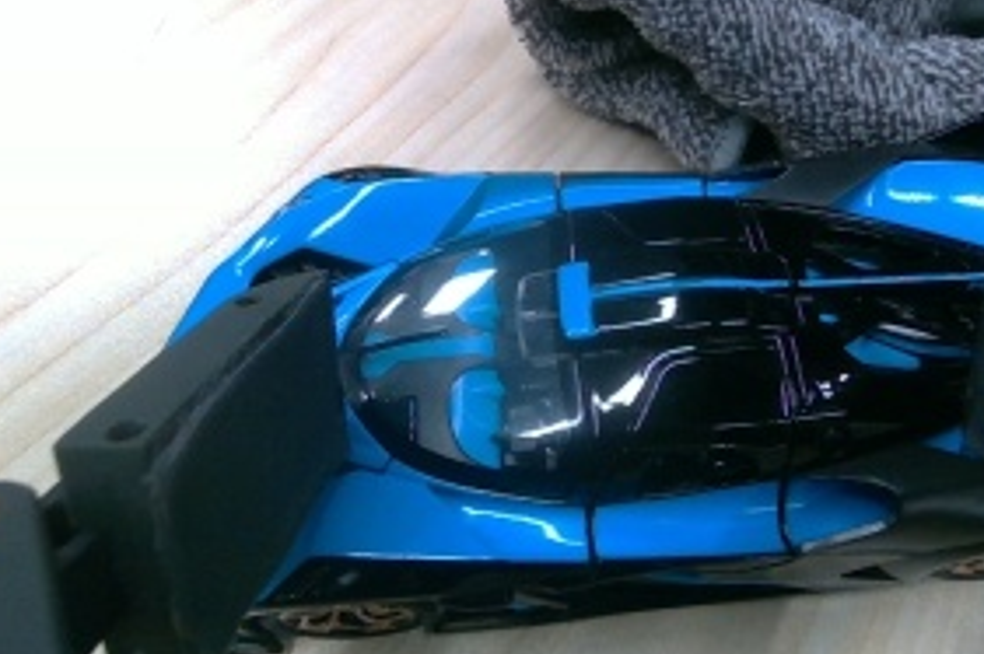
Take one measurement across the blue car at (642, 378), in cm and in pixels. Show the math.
Actual size ≈ 6.4 cm
Opposite edges: (628, 177), (659, 606)
Size in the image = √((659 - 628)² + (606 - 177)²) = 430 px
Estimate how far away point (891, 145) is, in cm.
12.9
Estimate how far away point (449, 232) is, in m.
0.119
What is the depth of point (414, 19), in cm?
18.7
